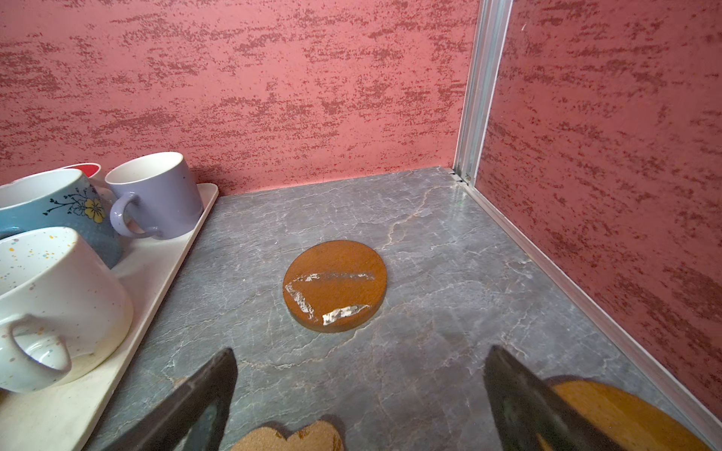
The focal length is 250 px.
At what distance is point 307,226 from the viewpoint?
35.9 centimetres

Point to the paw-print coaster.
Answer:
(292, 441)

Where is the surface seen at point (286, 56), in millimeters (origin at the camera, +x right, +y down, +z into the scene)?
(-101, -221, 370)

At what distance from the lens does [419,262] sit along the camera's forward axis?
29.2cm

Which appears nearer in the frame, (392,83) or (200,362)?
(200,362)

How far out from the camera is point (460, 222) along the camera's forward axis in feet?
1.12

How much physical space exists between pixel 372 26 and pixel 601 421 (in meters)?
0.46

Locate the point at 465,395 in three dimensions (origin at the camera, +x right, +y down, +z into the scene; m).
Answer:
(0.080, 0.122, 0.187)

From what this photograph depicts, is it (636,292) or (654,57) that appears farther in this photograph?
(636,292)

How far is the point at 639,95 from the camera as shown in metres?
0.23

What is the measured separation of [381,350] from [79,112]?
51.4cm

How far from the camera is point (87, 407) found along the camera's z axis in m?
0.19

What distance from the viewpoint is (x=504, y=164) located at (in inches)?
16.22

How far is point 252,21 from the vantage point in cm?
34.2

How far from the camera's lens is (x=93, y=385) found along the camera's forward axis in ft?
0.68

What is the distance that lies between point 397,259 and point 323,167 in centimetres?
24.7

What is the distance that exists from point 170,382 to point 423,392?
20.3 centimetres

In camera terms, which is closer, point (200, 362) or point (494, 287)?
point (200, 362)
